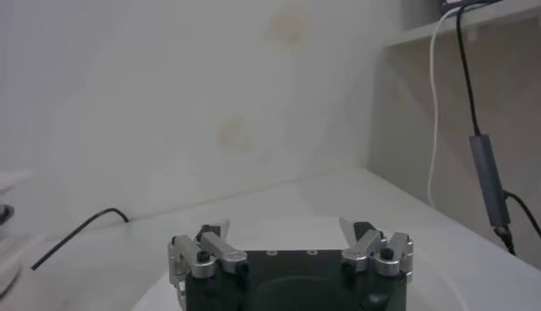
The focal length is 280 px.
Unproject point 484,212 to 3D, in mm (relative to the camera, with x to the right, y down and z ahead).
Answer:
(486, 124, 639)

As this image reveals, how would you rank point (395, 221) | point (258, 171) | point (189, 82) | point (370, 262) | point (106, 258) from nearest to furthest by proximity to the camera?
point (370, 262) → point (395, 221) → point (106, 258) → point (189, 82) → point (258, 171)

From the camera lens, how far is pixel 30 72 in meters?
0.478

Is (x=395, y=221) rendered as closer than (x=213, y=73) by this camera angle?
Yes

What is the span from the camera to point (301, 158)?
59.3cm

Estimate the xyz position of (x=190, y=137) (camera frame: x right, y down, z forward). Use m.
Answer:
(-0.161, -0.042, 0.544)

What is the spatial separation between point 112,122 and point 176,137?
117 millimetres

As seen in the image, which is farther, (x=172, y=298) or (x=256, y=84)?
(x=256, y=84)

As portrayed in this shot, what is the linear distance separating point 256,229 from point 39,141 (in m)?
0.430

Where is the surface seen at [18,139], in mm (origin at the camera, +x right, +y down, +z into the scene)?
(-458, -34, 499)

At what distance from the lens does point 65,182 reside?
1.729ft

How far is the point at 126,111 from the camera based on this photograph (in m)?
0.515

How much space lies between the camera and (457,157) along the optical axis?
619mm

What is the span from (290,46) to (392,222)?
36.1cm

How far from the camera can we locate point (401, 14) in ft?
1.806

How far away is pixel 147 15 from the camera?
1.587 feet

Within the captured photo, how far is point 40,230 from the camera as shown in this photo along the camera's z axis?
0.540m

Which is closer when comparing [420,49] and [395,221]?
[395,221]

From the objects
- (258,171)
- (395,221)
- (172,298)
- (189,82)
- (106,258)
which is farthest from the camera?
(258,171)

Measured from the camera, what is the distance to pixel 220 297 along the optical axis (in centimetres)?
12.8

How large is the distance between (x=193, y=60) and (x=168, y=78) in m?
0.057

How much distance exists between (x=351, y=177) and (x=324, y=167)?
6.2 cm

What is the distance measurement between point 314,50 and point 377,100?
17.0 cm
